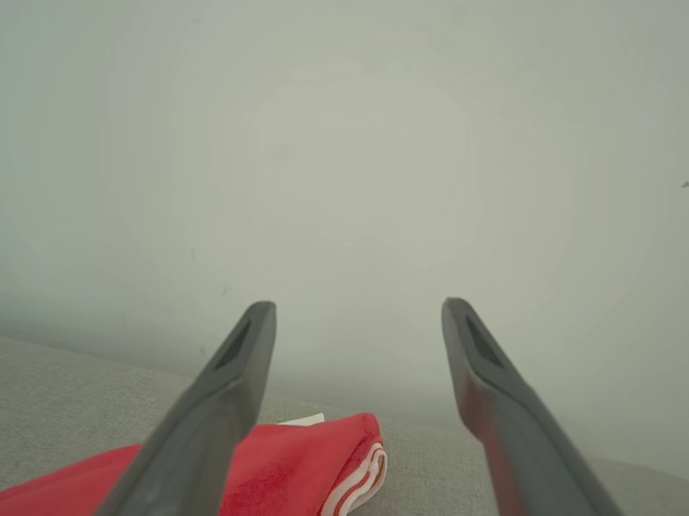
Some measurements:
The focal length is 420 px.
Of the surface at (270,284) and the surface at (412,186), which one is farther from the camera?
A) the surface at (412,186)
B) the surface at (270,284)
B)
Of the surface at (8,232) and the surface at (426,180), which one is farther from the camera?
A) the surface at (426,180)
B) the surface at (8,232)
B)
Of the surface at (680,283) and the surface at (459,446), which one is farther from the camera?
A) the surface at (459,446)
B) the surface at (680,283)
B)
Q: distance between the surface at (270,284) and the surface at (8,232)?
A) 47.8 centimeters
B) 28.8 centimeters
B)
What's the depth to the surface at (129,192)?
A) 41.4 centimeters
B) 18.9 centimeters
A)
